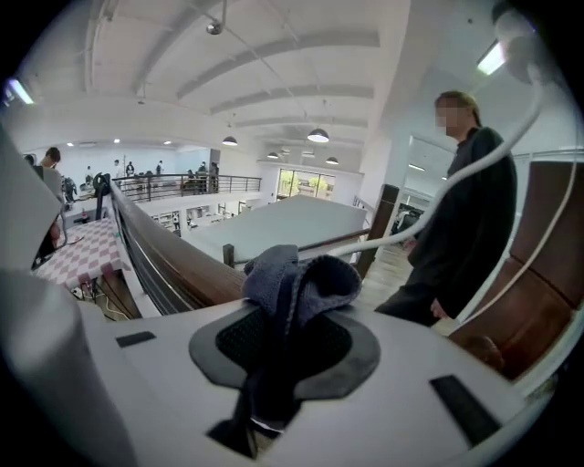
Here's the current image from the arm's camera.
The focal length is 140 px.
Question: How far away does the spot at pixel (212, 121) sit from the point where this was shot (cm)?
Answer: Roughly 410.7 centimetres from the viewpoint.

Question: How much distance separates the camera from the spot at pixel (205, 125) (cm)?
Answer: About 400.8 centimetres.

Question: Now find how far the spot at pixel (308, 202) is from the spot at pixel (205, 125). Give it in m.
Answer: Straight line: 5.559 metres.

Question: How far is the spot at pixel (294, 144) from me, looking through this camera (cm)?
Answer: About 599.8 centimetres from the camera.

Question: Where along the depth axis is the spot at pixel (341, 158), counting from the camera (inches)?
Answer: 232.4 inches from the camera.

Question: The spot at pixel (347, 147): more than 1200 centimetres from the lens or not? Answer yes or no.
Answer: no

